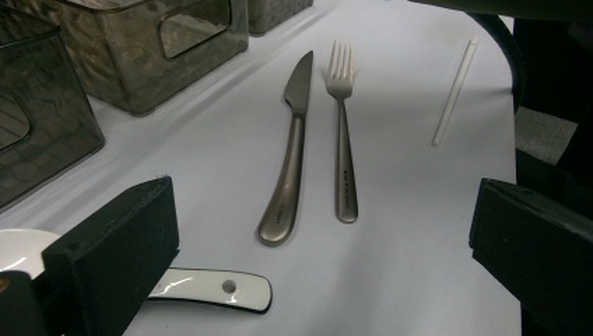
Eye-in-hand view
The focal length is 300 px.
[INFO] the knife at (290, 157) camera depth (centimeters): 20.7
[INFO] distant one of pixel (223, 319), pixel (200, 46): pixel (200, 46)
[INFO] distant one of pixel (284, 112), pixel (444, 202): pixel (284, 112)
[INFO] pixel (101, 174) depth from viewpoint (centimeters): 18.9
